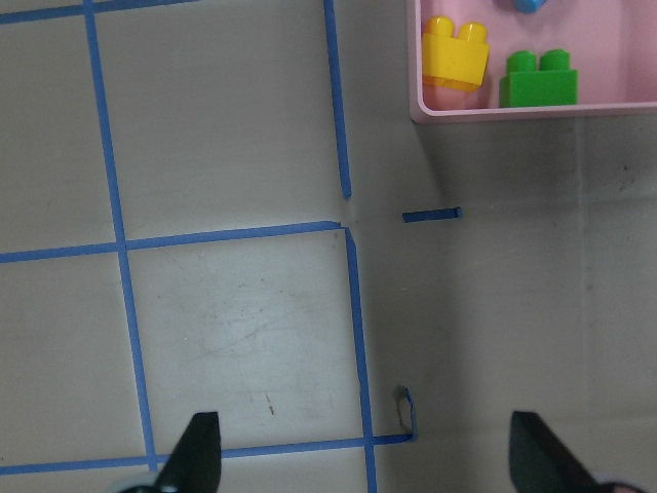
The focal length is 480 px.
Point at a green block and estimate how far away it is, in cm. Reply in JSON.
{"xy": [550, 86], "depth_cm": 44.6}
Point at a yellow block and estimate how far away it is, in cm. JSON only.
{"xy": [453, 61], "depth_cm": 44.6}
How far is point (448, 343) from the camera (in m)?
0.507
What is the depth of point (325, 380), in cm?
51.3
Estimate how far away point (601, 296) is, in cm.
50.0
